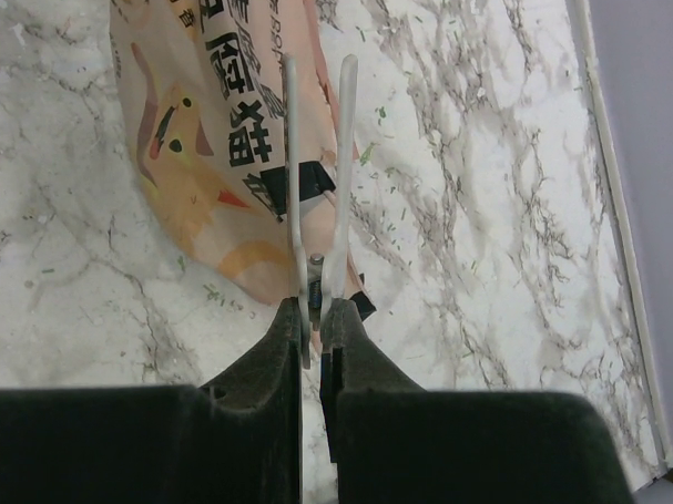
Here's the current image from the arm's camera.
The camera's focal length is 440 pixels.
Find the depth of the marble located at 472,207. Answer: roughly 17.4 in
What's the range from the camera to the spot at 492,284? Answer: roughly 17.8 in
What's the distance to the spot at 365,244 from the camera position? Answer: roughly 15.7 in
Which one's nearer, the spot at 490,405 or the spot at 630,441? Answer: the spot at 490,405
Do you think the spot at 526,341 or the spot at 479,489 is closer to the camera? Answer: the spot at 479,489
Tell me how far into the scene the spot at 42,263 sits, measured from the camera. Answer: roughly 12.3 in
